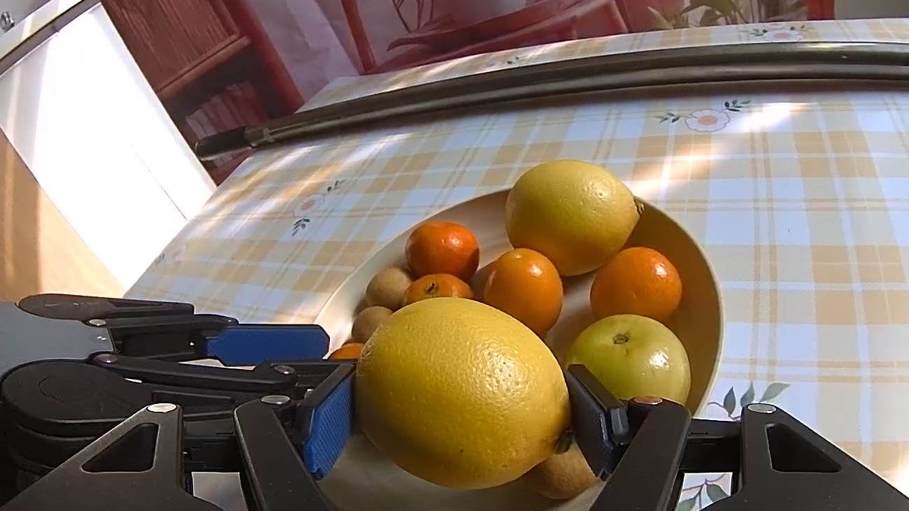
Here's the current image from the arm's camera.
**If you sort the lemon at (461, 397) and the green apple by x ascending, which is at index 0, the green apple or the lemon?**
the lemon

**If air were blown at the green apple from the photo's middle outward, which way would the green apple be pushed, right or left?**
right

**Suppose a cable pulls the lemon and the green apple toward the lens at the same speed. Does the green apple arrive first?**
no

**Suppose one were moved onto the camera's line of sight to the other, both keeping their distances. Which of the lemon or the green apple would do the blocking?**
the lemon

